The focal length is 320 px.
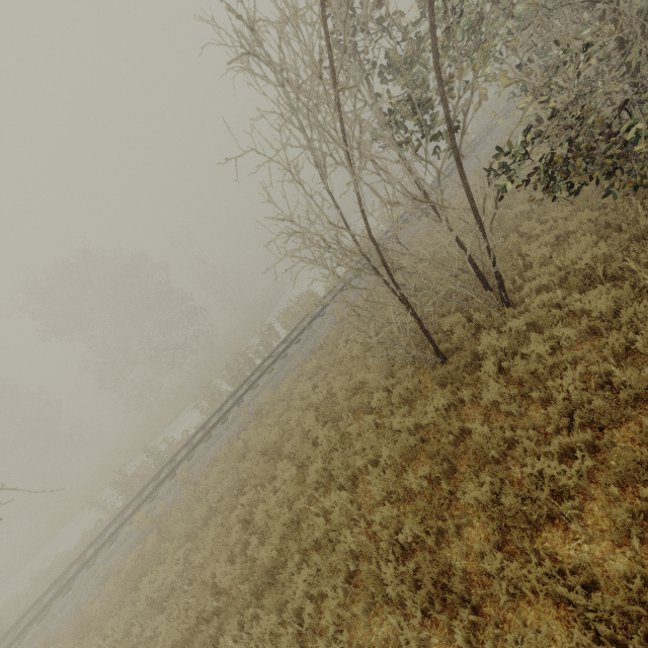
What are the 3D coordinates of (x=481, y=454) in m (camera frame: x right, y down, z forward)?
(2.53, 2.09, 5.20)

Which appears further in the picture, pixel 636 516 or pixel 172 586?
pixel 172 586

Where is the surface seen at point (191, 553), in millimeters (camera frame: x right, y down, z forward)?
(-3384, 5873, 8297)

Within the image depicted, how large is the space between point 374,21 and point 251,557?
10.8 meters

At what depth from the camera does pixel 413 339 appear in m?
8.77

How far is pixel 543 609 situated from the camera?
3619 mm

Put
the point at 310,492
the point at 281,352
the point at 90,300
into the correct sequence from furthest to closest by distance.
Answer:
the point at 90,300 > the point at 281,352 > the point at 310,492

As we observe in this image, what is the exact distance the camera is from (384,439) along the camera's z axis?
22.1ft

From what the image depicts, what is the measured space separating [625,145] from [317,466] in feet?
26.9

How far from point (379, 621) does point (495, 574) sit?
1.87m

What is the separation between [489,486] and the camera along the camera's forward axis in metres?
4.77

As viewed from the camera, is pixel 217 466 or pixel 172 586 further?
pixel 217 466

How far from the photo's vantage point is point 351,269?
733 cm

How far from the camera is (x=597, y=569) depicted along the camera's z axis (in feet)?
11.7

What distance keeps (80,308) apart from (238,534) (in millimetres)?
30562

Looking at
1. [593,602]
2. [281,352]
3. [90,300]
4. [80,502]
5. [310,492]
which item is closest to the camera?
[593,602]

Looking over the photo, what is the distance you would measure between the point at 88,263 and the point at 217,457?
27382 mm

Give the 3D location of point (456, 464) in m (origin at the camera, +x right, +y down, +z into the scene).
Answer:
(2.12, 2.25, 5.21)

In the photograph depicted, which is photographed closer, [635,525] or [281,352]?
[635,525]

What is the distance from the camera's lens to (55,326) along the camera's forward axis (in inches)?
1140

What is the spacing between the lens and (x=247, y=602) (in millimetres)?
6344

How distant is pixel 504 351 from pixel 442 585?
437cm
